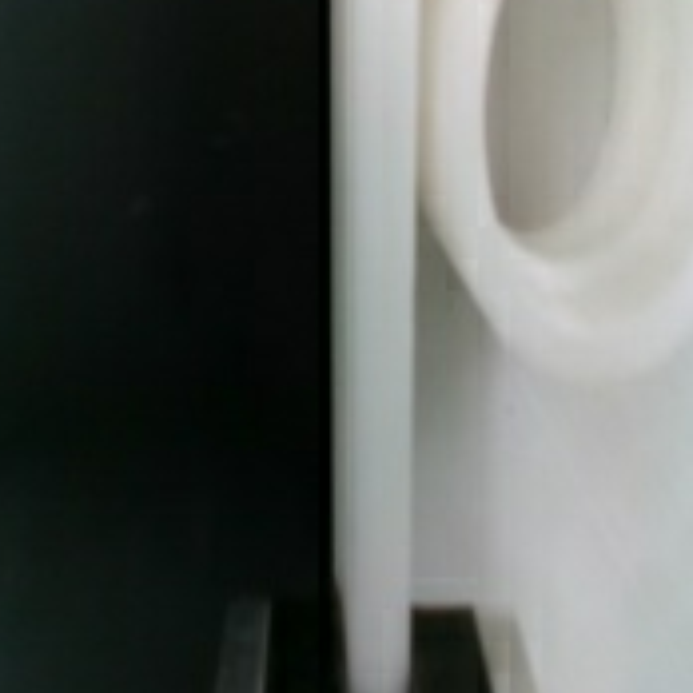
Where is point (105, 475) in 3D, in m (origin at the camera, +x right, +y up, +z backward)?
(-0.038, -0.012, -0.099)

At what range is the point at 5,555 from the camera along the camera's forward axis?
97 millimetres

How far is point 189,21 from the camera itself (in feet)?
0.296

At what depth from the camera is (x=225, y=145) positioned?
94mm

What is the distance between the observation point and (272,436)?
0.339 feet

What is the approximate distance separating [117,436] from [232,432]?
18 mm

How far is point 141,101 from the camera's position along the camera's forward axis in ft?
0.297

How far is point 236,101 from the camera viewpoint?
0.093m

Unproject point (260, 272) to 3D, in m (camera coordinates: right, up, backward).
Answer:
(-0.013, 0.007, -0.098)

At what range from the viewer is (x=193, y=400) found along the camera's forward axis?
0.099 meters

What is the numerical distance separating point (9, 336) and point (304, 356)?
0.044 m

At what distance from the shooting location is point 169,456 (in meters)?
0.100

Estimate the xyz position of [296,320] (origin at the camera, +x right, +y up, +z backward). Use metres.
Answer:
(-0.008, 0.002, -0.101)

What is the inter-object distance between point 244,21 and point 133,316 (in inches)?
1.19

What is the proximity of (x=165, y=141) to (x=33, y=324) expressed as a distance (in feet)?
0.082

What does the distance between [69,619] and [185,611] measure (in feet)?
0.060

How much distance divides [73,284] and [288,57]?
37mm

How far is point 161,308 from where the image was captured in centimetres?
9.6
